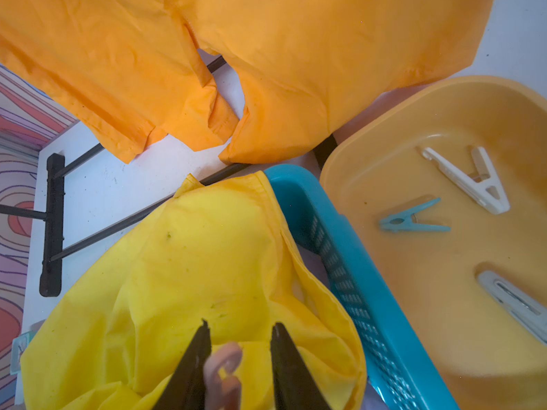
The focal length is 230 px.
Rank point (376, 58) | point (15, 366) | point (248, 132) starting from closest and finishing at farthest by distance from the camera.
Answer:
point (376, 58)
point (248, 132)
point (15, 366)

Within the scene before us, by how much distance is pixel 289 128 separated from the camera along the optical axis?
0.801ft

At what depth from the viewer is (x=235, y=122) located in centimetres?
35.6

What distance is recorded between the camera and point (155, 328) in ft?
0.561

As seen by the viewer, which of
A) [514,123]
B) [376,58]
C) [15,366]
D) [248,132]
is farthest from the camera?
[15,366]

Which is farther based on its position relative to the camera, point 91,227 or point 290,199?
point 91,227

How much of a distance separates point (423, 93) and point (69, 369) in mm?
416

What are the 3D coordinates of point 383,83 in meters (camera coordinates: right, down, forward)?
(0.093, -0.098, 0.215)

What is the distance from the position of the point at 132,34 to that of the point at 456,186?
379mm

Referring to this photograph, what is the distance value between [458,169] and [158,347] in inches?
11.90

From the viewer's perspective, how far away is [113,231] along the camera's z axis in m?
0.388

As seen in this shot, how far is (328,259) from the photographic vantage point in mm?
229

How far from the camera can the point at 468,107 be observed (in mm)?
232

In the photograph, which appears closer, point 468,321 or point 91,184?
point 468,321

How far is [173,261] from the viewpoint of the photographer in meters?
0.186

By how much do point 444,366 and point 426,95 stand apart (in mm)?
219

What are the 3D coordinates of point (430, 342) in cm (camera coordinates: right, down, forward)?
(13.9, 11.6, 22.9)

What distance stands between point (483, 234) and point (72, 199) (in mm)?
685

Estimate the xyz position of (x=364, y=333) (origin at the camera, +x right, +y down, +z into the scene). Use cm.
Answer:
(7.5, 10.1, 20.7)

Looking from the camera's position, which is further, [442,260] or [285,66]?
[442,260]

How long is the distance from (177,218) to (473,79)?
0.270 m

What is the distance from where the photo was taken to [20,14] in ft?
0.653

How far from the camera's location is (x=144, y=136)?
404 millimetres
